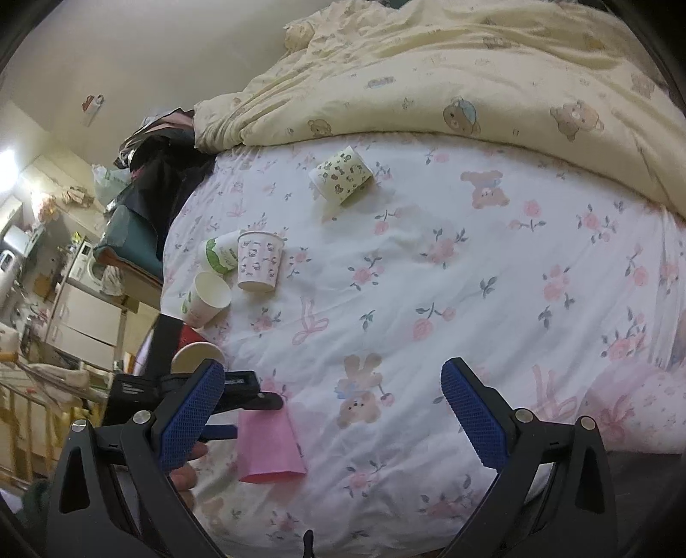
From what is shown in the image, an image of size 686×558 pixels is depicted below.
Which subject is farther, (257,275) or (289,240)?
(289,240)

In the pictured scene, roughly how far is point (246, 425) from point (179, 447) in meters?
0.202

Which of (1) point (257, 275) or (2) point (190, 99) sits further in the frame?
(2) point (190, 99)

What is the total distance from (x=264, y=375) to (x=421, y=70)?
20.73 inches

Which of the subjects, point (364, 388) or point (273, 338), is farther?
point (273, 338)

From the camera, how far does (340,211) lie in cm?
37.3

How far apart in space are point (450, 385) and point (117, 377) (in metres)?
0.200

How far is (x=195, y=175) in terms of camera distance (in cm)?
87.9

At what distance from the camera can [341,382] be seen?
0.847 ft

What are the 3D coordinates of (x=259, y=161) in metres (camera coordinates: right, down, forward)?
(-0.187, -0.317, 0.608)

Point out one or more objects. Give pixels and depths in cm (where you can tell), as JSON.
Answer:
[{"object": "yellow bear-print duvet", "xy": [472, 73]}, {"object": "cream patterned paper cup", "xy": [343, 176], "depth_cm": 32.9}]

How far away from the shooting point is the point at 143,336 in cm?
166.1

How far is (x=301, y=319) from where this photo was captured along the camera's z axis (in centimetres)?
32.2

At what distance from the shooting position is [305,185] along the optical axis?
0.452 metres

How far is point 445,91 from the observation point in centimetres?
26.0

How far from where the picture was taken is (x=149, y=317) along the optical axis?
169.6cm

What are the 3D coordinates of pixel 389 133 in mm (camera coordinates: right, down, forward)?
(95, -249, 377)

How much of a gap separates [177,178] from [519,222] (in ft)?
3.736
